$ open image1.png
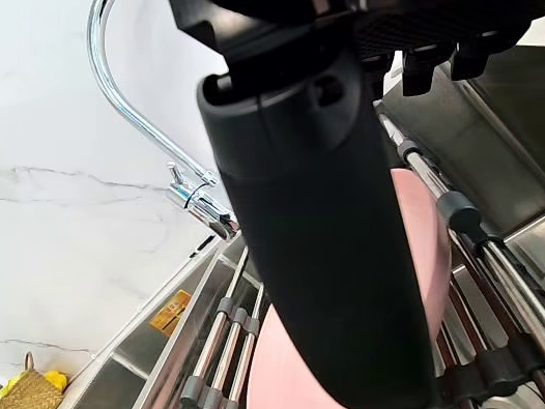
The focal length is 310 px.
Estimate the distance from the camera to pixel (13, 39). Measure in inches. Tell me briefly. Looks like 16 inches.
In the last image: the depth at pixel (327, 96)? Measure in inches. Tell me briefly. Maybe 2 inches.
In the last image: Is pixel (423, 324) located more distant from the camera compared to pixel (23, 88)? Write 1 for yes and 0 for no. 0
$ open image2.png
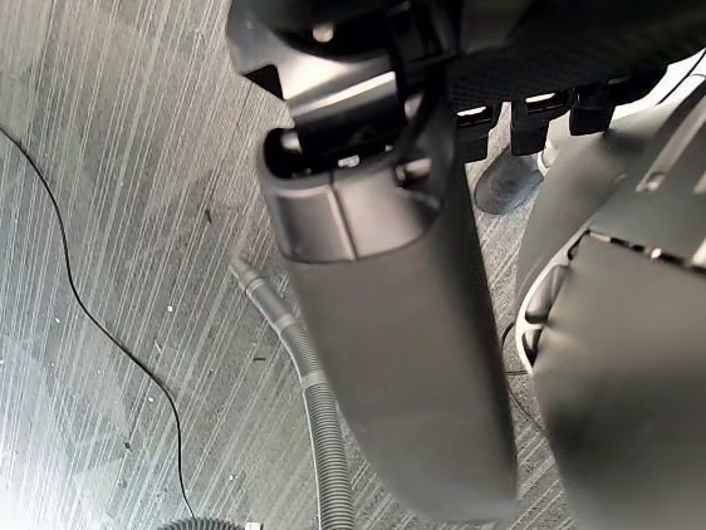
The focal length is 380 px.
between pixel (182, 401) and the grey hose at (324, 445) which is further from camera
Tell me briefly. Pixel (182, 401).
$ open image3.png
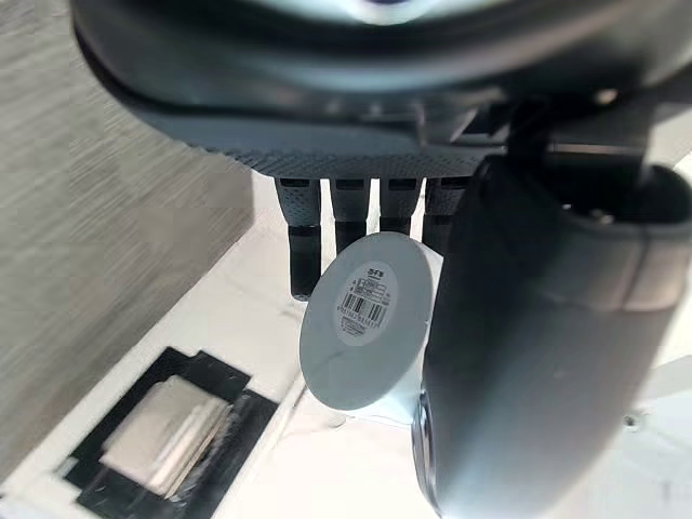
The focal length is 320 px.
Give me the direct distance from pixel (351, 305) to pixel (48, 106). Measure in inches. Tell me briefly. Approximately 43 inches.
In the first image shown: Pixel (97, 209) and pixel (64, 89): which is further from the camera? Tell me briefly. Looks like pixel (97, 209).
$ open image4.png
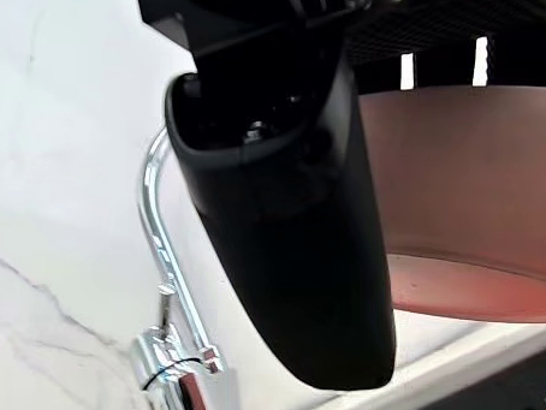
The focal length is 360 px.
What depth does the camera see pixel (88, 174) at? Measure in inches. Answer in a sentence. The depth is 16 inches.
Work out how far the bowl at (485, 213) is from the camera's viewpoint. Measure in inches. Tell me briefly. 3 inches, roughly.
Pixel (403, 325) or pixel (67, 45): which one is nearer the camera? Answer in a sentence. Pixel (403, 325) is nearer.
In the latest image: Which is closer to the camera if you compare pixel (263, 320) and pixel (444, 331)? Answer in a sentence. Pixel (263, 320) is in front.
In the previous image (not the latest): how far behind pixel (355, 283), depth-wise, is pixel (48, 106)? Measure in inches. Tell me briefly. 25 inches, approximately.
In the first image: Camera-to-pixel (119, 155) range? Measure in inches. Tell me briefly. 19 inches or so.
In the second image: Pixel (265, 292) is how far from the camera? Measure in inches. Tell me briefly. Roughly 26 inches.
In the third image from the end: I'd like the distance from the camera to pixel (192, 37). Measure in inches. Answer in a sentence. Its depth is about 27 inches.
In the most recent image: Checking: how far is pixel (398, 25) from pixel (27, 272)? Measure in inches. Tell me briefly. Roughly 16 inches in a straight line.
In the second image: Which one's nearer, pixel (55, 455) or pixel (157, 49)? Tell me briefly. Pixel (157, 49).
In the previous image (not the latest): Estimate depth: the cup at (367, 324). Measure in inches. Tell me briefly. 4 inches or so.
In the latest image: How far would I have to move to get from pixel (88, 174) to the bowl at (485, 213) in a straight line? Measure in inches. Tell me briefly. roughly 16 inches
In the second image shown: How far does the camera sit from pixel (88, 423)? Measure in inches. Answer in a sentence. Pixel (88, 423) sits about 35 inches away.
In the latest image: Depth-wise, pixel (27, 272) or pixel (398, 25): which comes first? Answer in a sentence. I'd say pixel (398, 25).
